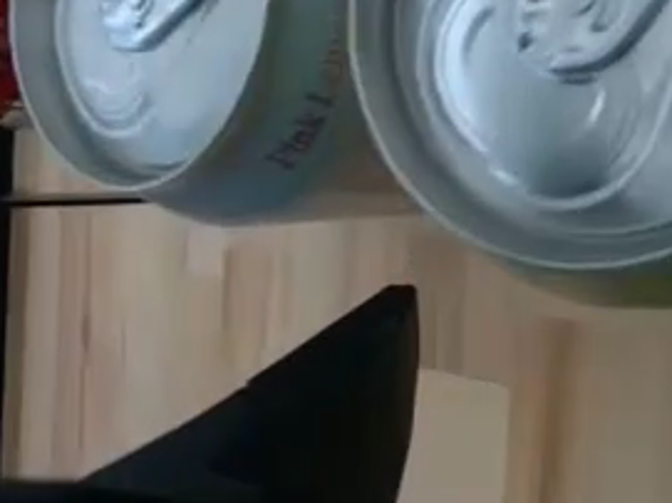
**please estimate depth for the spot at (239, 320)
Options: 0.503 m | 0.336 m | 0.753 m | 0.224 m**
0.336 m

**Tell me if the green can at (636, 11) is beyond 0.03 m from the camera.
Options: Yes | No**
Yes

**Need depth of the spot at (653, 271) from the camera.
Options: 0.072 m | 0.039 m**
0.072 m

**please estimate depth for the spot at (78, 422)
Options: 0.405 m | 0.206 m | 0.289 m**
0.405 m

